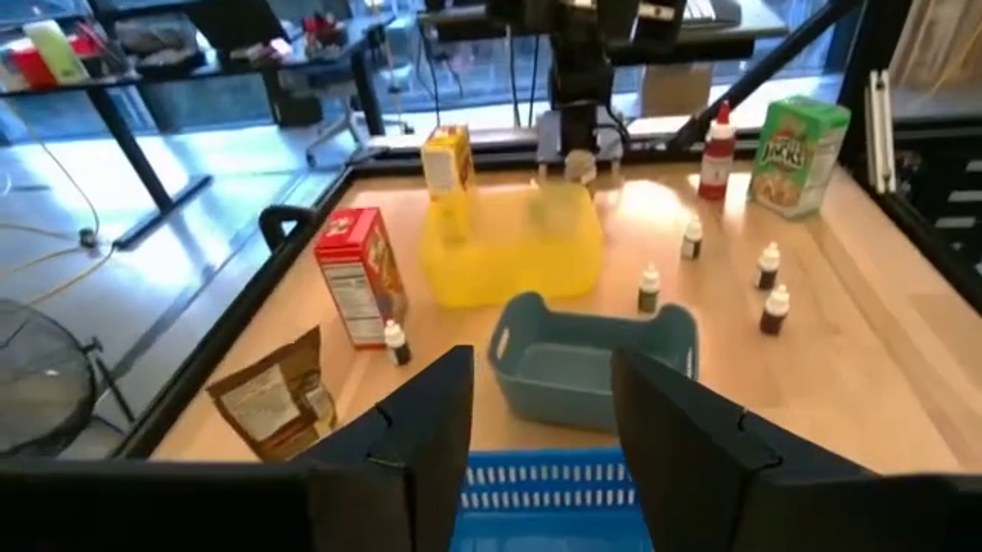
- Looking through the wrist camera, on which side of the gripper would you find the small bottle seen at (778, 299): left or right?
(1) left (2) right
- 2
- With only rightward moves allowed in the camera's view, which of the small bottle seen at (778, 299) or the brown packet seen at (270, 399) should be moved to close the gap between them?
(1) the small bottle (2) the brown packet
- 2
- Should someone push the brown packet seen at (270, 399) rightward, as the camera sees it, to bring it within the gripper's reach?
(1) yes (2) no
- 1
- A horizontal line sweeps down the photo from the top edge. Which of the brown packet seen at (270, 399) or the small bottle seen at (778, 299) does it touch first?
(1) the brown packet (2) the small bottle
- 2
